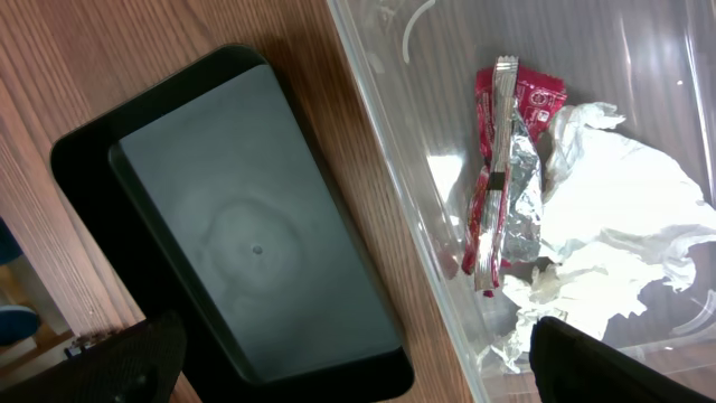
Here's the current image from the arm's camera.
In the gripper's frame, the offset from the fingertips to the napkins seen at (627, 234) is 6.6 in to the right, 1.7 in down and 4.8 in forward.
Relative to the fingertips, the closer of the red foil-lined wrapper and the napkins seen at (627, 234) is the red foil-lined wrapper.
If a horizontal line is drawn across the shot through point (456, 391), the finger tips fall above it.
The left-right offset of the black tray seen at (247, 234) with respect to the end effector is 3.5 in to the left.
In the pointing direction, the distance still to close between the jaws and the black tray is 7.2 in.
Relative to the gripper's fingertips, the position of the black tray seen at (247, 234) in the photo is higher.
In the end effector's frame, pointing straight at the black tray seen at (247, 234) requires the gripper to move down.
